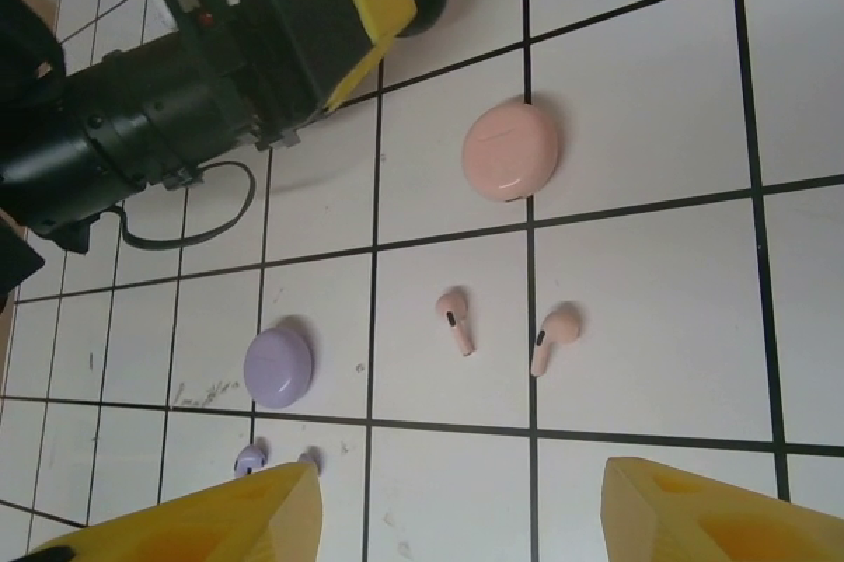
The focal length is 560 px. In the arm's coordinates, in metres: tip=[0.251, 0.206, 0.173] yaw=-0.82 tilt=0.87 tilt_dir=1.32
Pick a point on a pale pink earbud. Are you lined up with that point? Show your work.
Pale pink earbud: at (450, 306)
Spot straight below the gripper: (675, 443)
Offset right in the image ≈ -0.100 m
Offset up in the image ≈ 0.067 m
Image right, in the arm's axes = (cos(yaw), sin(yaw)) = (cos(-0.82), sin(-0.82)) = (0.682, -0.731)
Image up, in the arm's axes = (-sin(yaw), cos(yaw)) = (0.731, 0.682)
Move = offset right × image right + offset up × image up = -0.100 × (0.682, -0.731) + 0.067 × (0.731, 0.682) = (-0.019, 0.119) m
New position = tip + move = (0.251, 0.206) + (-0.019, 0.119) = (0.232, 0.325) m
Length of the move = √((-0.019)² + 0.119²) = 0.121 m
Lined up (within 0.02 m)? 0.121 ≥ 0.02, so no
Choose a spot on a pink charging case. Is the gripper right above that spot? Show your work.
Pink charging case: at (509, 156)
Spot straight below the gripper: (675, 443)
Offset right in the image ≈ -0.056 m
Offset up in the image ≈ 0.133 m
Image right, in the arm's axes = (cos(yaw), sin(yaw)) = (cos(-0.82), sin(-0.82)) = (0.682, -0.731)
Image up, in the arm's axes = (-sin(yaw), cos(yaw)) = (0.731, 0.682)
Move = offset right × image right + offset up × image up = -0.056 × (0.682, -0.731) + 0.133 × (0.731, 0.682) = (0.059, 0.132) m
New position = tip + move = (0.251, 0.206) + (0.059, 0.132) = (0.310, 0.338) m
Length of the move = √(0.059² + 0.132²) = 0.145 m
Lined up (within 0.02 m)? 0.145 ≥ 0.02, so no
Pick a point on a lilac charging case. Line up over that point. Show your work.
Lilac charging case: at (278, 355)
Spot straight below the gripper: (675, 443)
Offset right in the image ≈ -0.217 m
Offset up in the image ≈ 0.049 m
Image right, in the arm's axes = (cos(yaw), sin(yaw)) = (cos(-0.82), sin(-0.82)) = (0.682, -0.731)
Image up, in the arm's axes = (-sin(yaw), cos(yaw)) = (0.731, 0.682)
Move = offset right × image right + offset up × image up = -0.217 × (0.682, -0.731) + 0.049 × (0.731, 0.682) = (-0.112, 0.192) m
New position = tip + move = (0.251, 0.206) + (-0.112, 0.192) = (0.139, 0.398) m
Length of the move = √((-0.112)² + 0.192²) = 0.222 m
Lined up already (within 0.02 m)? 0.222 ≥ 0.02, so no
